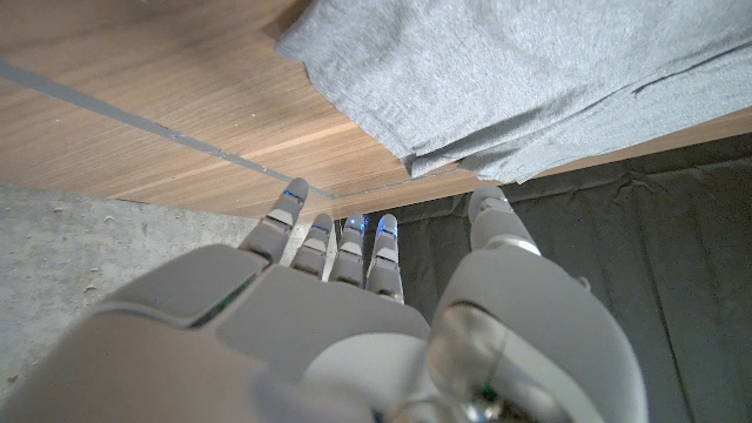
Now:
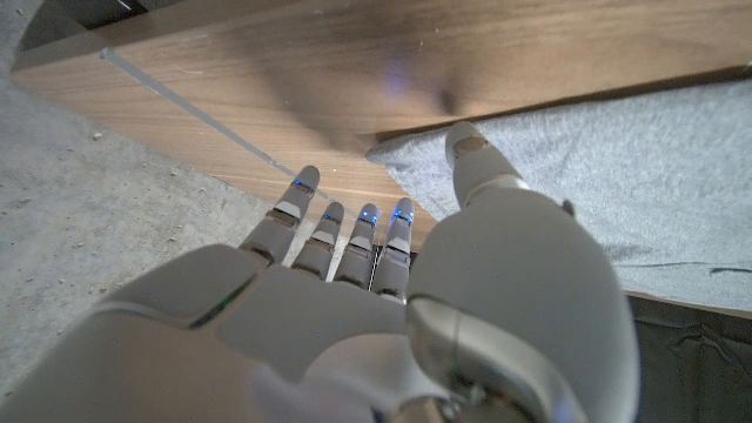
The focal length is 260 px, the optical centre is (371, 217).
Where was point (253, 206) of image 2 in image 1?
[183, 220]
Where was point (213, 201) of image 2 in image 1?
[129, 228]
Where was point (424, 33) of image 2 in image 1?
out of view
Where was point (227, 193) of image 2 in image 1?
[144, 214]
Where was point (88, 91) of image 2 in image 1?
out of view
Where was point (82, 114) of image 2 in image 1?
out of view
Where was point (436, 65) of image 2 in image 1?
out of view
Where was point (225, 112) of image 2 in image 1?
[66, 61]
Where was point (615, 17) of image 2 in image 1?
out of view
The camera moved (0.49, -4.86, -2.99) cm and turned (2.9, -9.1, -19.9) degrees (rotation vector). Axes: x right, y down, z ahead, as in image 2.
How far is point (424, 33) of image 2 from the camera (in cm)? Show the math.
In image 1: out of view, so can't triangulate
Depth ≈ 10.8 cm
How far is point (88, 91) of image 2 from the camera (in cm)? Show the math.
In image 1: out of view, so can't triangulate
Depth ≈ 23.9 cm
